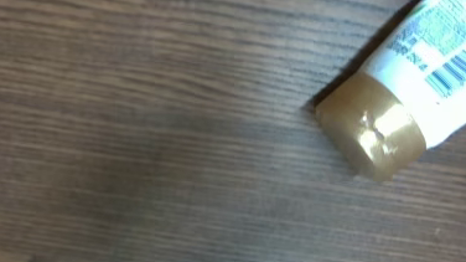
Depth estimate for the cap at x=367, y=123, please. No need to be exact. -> 7 inches.
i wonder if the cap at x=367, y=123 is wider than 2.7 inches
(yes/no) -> no
